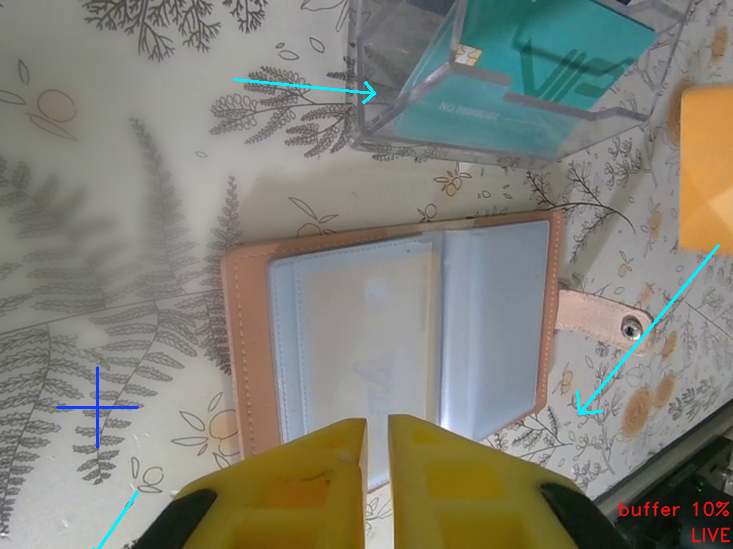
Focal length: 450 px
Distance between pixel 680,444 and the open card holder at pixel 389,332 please 0.367 m
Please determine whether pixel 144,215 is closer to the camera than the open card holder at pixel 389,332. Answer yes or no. yes
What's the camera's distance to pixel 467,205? 0.184 m
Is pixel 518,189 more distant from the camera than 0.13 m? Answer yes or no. yes
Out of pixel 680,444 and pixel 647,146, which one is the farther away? pixel 680,444
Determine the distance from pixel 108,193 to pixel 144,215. 0.010 m
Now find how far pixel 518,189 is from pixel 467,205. 0.032 m
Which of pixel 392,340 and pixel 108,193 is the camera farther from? pixel 392,340
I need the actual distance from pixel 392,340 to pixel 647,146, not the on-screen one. 0.202 m
